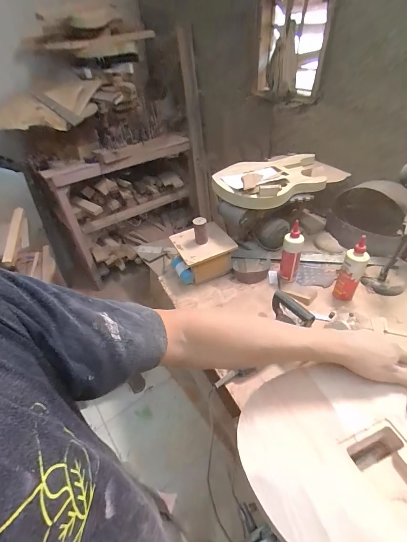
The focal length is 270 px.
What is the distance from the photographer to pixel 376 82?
3.624ft

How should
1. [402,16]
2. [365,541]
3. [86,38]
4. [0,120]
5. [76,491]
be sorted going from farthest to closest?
[0,120]
[86,38]
[402,16]
[365,541]
[76,491]

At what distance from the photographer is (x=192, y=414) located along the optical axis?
1.386 meters

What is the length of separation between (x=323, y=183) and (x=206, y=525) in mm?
1429

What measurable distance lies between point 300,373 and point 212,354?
0.154 metres

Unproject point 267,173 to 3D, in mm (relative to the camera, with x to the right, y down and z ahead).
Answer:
(244, -369, 1035)

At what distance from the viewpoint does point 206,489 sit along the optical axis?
3.955ft

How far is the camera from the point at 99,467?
0.237 metres

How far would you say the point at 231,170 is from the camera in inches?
43.16

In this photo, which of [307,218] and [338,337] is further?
[307,218]

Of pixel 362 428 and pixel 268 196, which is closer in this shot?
pixel 362 428

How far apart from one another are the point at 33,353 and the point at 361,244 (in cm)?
87.2

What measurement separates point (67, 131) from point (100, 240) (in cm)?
65.3

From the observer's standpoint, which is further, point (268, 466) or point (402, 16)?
point (402, 16)

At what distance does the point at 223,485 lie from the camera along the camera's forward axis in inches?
46.90

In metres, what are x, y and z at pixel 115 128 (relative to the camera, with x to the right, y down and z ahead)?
(-0.481, -0.783, 1.493)

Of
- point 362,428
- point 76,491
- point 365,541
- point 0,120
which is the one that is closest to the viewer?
point 76,491

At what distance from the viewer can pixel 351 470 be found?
0.328 meters

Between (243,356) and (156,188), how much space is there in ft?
5.614

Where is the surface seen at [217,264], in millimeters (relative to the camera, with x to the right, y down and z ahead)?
(50, -25, 1005)

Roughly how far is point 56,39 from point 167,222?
1.156 m

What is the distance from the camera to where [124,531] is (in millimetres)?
265

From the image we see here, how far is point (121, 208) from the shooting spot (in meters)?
1.713
